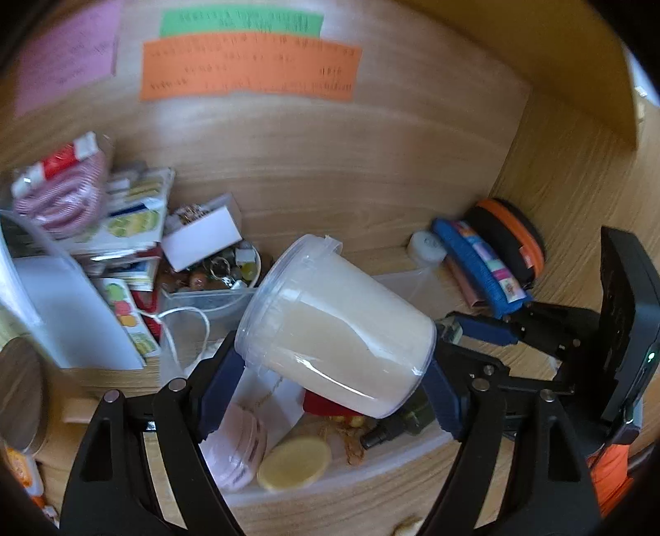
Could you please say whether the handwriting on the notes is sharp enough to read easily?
No, it is too blurry to read easily.
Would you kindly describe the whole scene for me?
A black gripper is holding a translucent plastic container with whitish contents inside what looks like a wooden shelf or cabinet. Behind it is a clutter of small items, including a clear plastic bin, cards, a bundle of pink cord and blue and orange-and-black cases. Colourful handwritten notes are stuck to the wooden back panel.
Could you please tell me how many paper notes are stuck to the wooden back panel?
Three paper notes.
Of the spot at (295, 458) and the surface at (425, 100), which has the smaller depth?
The spot at (295, 458)
How far away from the viewer does the white box at (202, 239) sit?
About 19.6 cm
